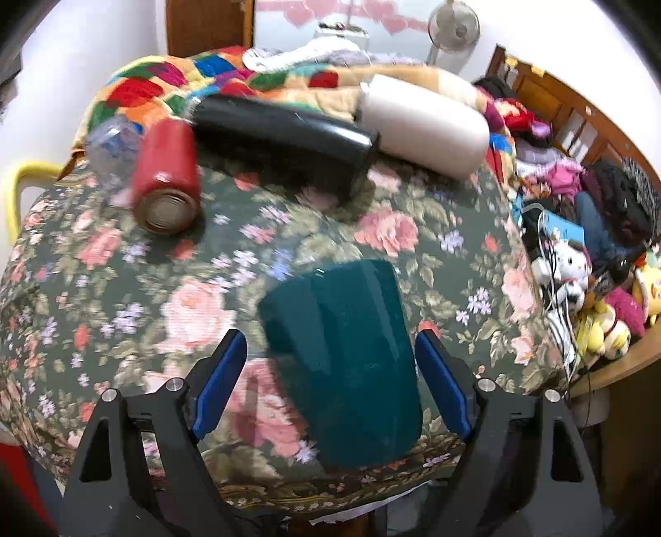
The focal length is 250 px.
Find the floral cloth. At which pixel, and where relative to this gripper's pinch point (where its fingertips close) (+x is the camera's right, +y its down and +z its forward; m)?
(124, 289), offset (-0.164, -0.016, 0.022)

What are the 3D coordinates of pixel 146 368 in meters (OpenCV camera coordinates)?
(-0.124, 0.069, 0.128)

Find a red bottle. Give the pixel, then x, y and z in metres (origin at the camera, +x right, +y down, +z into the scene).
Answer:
(165,182), at (-0.113, -0.058, 0.141)

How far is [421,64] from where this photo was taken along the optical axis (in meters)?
0.570

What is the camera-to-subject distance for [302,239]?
0.193 m

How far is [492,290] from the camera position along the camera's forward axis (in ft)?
0.624

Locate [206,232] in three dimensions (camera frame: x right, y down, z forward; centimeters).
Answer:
(-10.0, -2.7, 18.7)

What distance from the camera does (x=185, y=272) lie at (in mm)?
167

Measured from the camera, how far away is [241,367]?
0.104 meters

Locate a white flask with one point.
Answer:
(426,124)

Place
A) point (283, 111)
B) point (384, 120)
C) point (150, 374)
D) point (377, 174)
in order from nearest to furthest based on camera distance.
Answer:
point (150, 374) < point (283, 111) < point (384, 120) < point (377, 174)

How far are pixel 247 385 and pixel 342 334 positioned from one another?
7.9 centimetres

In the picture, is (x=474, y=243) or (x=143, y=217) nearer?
(x=143, y=217)

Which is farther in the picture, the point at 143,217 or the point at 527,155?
the point at 527,155

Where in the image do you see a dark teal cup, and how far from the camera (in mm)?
(343, 364), 99 mm

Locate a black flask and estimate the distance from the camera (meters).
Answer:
(285, 141), 0.183 meters

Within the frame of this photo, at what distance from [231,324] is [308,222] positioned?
0.099 meters

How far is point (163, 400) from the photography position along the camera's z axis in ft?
0.195

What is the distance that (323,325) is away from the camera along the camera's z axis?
0.334ft

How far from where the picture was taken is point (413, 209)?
0.224m

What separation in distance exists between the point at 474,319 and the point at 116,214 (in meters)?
0.351

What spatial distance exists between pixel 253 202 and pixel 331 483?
0.726 ft
